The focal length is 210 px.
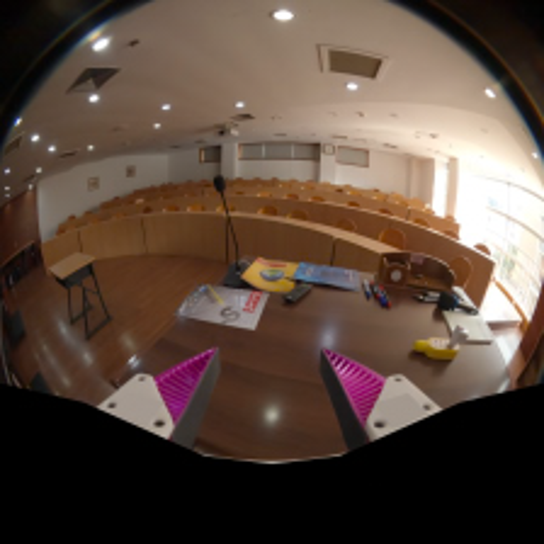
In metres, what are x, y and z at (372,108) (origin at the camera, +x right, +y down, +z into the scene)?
(1.377, -2.235, 1.976)

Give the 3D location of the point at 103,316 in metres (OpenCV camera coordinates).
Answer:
(-2.074, 0.562, 1.925)

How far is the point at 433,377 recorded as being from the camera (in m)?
0.386

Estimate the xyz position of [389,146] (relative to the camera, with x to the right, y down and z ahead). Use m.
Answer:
(3.381, -3.575, 4.611)

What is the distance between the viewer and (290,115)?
9.729ft

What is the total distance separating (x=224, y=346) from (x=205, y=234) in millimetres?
2941

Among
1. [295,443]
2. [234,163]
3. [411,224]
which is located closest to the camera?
[295,443]

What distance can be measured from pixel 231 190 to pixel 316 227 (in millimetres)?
3291

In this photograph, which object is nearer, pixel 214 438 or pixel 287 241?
pixel 214 438

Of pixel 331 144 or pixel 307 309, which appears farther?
pixel 331 144

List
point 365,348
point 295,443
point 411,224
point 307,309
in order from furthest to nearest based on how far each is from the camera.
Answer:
point 411,224
point 307,309
point 365,348
point 295,443

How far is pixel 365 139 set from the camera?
442.2cm

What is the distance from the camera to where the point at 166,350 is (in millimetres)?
498

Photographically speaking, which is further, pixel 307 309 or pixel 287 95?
pixel 287 95

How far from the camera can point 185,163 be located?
723.1cm

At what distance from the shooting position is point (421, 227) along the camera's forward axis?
7.664ft

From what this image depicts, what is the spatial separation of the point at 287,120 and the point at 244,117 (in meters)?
0.852

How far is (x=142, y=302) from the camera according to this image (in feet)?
7.471

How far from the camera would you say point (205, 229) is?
125.12 inches

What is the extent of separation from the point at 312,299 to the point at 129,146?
5.801 m

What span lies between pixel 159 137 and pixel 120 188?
9.514ft

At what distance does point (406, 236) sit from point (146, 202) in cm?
478.9

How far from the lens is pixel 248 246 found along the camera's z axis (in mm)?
3001
